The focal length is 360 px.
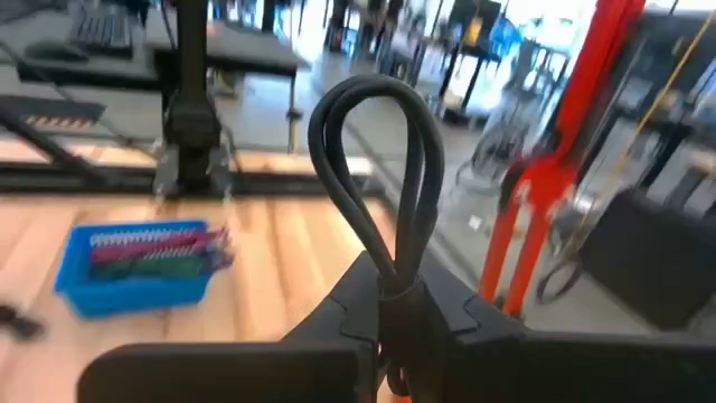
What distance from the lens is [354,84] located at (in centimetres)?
7.3

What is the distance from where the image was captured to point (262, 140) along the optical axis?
9.864ft

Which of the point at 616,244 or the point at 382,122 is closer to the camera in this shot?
the point at 616,244

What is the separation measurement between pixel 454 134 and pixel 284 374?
14.988 feet

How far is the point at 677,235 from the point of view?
1.890 meters

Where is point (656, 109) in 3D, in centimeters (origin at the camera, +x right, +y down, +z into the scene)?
(185.9, -58.2, 221.9)

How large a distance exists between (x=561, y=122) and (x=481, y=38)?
194.11 inches

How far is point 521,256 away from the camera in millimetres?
285

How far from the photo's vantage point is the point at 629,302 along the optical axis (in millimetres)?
2106

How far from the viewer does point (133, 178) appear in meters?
0.608

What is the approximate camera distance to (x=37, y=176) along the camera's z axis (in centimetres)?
56.2

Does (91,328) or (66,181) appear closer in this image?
(91,328)

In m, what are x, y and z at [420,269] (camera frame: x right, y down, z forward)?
(0.016, 0.016, 0.089)

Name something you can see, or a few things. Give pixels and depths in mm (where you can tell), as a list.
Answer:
- blue basket (141, 263): 416 mm
- looped black cable (375, 168)

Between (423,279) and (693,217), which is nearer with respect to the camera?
(423,279)

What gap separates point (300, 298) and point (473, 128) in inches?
185.15

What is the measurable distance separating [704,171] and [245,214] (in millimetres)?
2608

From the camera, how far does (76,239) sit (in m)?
0.428
